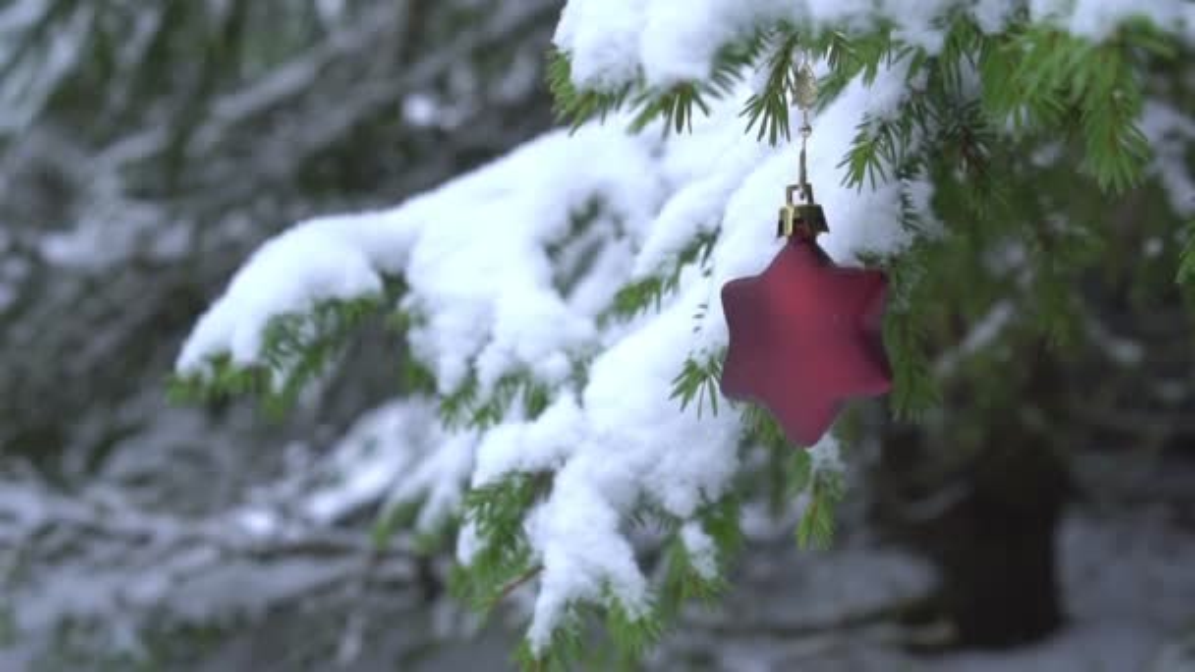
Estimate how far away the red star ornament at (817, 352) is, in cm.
123.3
